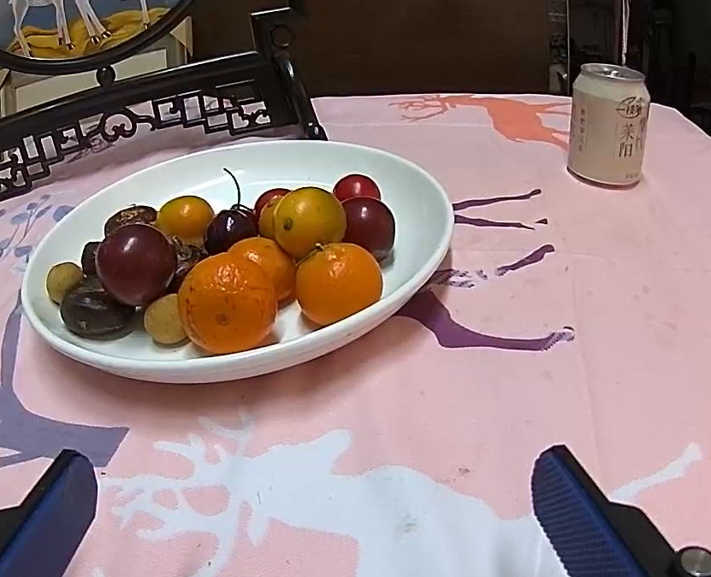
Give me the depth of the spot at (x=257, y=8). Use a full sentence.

Seen from the camera, the spot at (x=257, y=8) lies at a depth of 107.2cm.

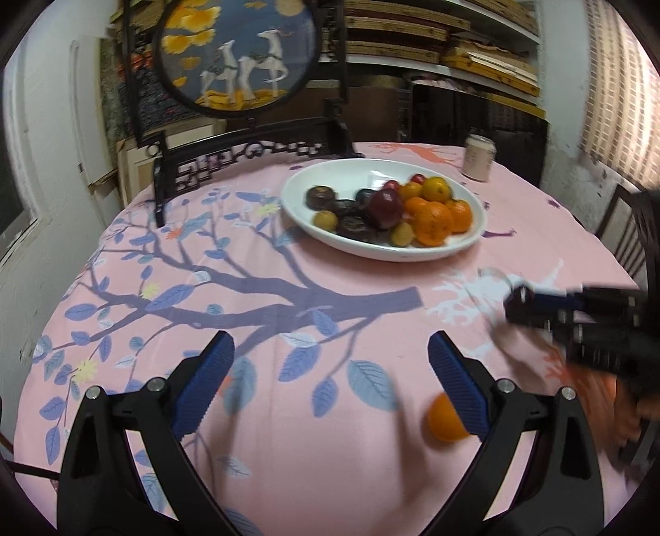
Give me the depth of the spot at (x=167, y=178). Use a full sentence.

Seen from the camera, the spot at (x=167, y=178) lies at a depth of 35.1cm.

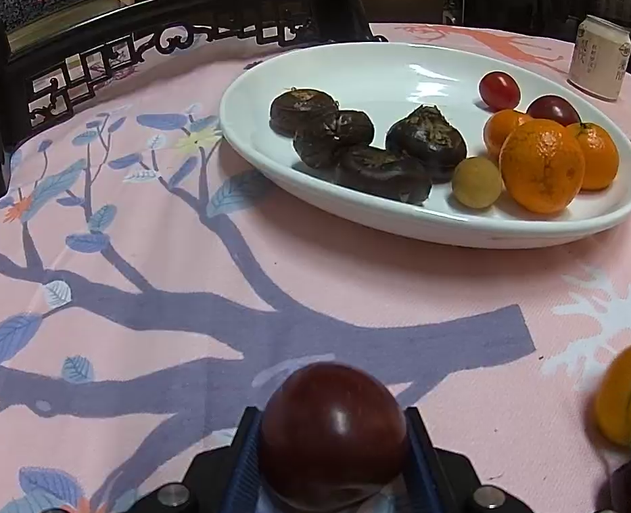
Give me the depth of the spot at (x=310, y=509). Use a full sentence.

Seen from the camera, the spot at (x=310, y=509) lies at a depth of 9.3cm.

